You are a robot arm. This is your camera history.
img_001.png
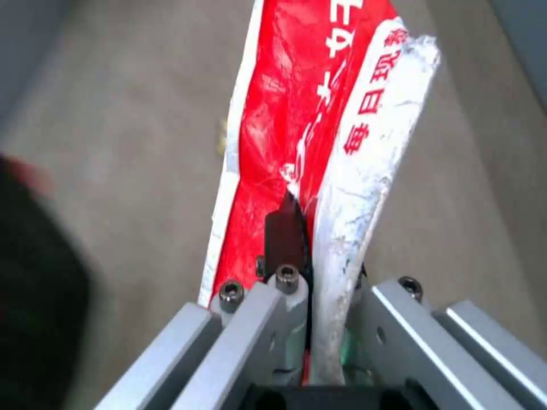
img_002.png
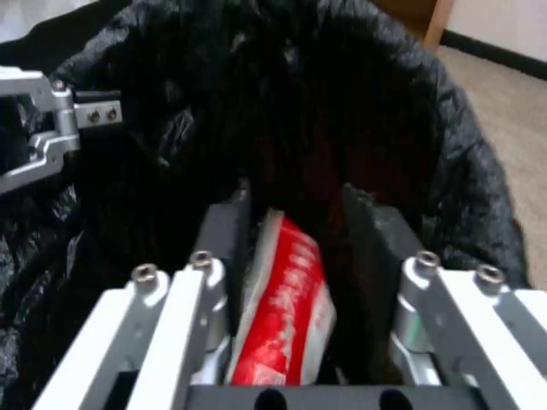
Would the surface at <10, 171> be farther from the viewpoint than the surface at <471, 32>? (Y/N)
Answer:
N
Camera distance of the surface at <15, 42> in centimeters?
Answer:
~44.6 cm
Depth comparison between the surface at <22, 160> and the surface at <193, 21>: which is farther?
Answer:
The surface at <193, 21>
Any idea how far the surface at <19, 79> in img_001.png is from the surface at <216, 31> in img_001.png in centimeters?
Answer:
~55.6 cm
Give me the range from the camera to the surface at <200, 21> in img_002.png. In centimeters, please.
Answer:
~18.7 cm
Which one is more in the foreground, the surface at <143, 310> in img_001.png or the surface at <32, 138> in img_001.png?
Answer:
The surface at <143, 310> in img_001.png
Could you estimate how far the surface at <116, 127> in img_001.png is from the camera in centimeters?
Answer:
~66.2 cm
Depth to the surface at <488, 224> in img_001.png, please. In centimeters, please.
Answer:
~41.8 cm
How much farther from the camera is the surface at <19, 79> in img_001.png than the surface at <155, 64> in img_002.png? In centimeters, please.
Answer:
57.3 cm
